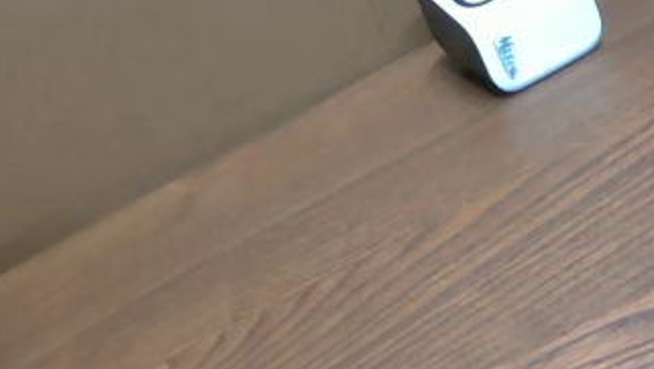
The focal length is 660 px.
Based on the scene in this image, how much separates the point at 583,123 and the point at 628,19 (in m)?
0.14

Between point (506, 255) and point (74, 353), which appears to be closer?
point (506, 255)

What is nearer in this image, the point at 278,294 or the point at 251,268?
the point at 278,294

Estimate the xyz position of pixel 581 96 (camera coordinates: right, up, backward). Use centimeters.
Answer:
(16.7, 5.8, -45.2)

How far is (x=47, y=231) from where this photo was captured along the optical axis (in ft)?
2.11

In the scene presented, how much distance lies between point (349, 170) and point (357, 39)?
0.579 ft

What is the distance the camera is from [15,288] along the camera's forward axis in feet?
1.91

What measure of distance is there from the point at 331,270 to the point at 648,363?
7.37 inches

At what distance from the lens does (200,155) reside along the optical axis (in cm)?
64.3

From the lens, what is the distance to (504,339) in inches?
12.36

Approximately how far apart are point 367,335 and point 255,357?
6.8cm

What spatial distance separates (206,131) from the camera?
633mm

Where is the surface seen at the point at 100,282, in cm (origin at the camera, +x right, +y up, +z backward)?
(-18.5, -8.0, -52.4)

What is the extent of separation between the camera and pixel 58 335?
484 millimetres

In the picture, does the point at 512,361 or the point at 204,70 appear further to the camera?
the point at 204,70

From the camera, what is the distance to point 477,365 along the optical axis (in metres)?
0.31

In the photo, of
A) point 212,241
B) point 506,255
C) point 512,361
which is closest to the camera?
point 512,361

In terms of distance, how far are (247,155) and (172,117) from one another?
8.6 cm

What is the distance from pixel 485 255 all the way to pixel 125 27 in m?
0.38

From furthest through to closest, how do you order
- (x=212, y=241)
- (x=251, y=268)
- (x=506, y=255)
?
(x=212, y=241), (x=251, y=268), (x=506, y=255)

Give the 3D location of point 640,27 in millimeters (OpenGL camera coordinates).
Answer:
(224, 113, -495)

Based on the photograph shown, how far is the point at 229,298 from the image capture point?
432 millimetres

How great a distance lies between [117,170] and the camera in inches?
24.89
